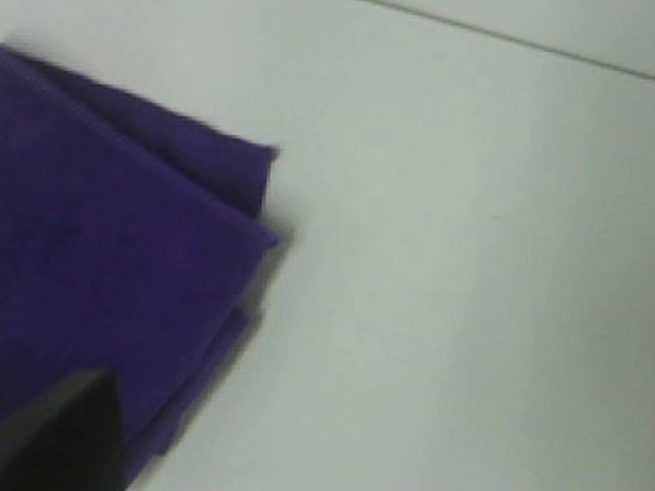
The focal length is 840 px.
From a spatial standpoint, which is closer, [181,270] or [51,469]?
[51,469]

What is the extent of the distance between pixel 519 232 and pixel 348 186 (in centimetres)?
8.2

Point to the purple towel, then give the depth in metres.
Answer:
(43, 257), 0.372 metres

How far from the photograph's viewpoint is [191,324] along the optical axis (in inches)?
14.41

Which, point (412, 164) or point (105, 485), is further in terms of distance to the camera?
point (412, 164)

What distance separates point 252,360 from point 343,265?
0.058 m

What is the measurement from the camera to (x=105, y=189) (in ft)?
1.233

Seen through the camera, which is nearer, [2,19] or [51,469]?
[51,469]

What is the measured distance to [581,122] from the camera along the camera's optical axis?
0.394 meters

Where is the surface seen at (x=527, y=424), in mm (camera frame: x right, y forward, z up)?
(89, 375, -80)

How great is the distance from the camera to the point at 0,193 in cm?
37.5

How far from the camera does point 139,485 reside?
1.227 ft

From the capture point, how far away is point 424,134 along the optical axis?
1.291 ft

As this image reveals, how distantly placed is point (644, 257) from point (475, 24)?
13.7 centimetres

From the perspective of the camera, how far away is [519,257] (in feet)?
1.264

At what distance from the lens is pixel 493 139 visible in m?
0.393

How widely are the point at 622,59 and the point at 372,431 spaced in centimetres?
21.2

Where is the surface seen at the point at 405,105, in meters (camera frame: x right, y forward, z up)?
(0.037, 0.395, 0.066)
